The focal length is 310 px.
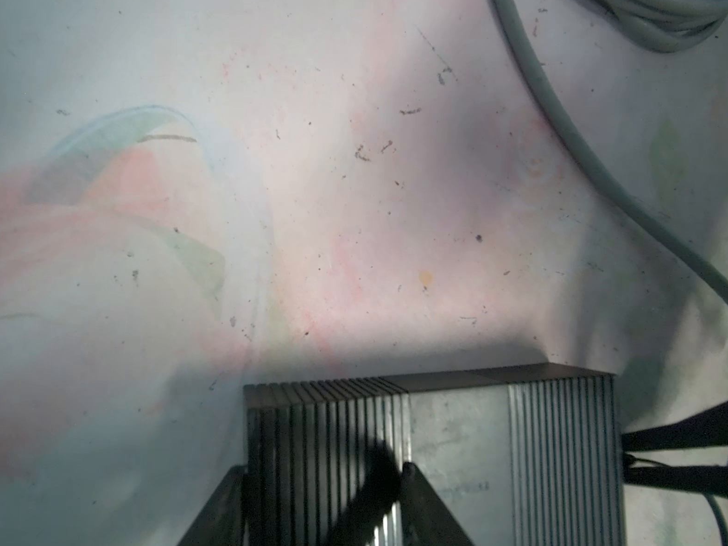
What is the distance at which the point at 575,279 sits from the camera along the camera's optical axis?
0.560 ft

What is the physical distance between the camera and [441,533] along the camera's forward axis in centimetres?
6.6

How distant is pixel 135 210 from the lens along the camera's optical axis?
0.10m

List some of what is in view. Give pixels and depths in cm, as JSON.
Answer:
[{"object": "switch", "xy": [456, 428], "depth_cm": 9.9}]

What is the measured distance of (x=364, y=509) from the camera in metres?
0.09

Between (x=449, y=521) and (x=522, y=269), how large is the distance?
4.57 inches

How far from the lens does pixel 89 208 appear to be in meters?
0.09

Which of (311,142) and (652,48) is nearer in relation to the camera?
(311,142)

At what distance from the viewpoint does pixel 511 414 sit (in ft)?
0.35

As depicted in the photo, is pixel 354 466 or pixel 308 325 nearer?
pixel 354 466

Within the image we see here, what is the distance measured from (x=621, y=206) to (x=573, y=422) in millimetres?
119

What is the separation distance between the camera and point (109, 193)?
94mm

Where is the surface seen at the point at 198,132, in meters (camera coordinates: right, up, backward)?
(-0.059, 0.046, -0.107)

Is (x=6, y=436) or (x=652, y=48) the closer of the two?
(x=6, y=436)

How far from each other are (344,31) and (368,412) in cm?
13.7

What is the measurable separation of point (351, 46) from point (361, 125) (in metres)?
0.03

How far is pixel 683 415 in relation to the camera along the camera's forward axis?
19.4 cm

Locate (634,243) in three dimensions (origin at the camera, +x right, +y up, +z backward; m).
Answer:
(0.142, 0.014, -0.190)
